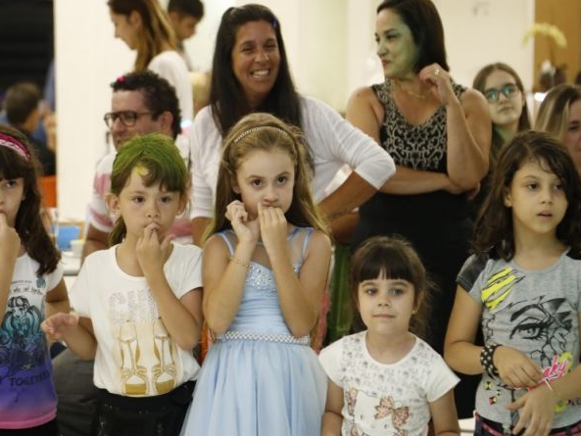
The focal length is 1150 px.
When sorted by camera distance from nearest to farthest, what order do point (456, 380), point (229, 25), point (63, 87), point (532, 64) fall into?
point (456, 380) < point (229, 25) < point (63, 87) < point (532, 64)

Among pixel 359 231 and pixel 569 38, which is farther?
pixel 569 38

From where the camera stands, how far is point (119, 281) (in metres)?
2.90

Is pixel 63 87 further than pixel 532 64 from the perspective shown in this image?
No

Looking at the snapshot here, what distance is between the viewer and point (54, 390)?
3.09m

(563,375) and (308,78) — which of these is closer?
(563,375)

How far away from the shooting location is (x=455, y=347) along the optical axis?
2.92 metres

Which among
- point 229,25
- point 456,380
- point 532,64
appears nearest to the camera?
point 456,380

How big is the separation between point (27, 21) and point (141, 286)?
14.1m

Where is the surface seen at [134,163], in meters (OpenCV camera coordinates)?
(-0.39, -0.14, 2.90)

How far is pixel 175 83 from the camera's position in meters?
5.23

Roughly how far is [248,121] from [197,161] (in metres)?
0.51

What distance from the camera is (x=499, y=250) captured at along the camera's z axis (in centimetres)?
294

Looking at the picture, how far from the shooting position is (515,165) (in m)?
2.92

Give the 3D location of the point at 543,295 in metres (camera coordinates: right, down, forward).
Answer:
(0.62, 0.19, 2.84)

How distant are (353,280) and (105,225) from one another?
121 cm

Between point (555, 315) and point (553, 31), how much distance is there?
8864mm

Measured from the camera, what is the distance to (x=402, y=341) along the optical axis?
281 centimetres

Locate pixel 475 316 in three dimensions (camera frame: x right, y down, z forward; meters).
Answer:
(0.47, 0.25, 2.93)

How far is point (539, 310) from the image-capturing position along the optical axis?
2833 mm

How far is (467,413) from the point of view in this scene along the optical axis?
386 centimetres

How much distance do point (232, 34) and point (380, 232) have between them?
0.80 m

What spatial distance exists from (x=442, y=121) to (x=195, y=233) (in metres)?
0.88
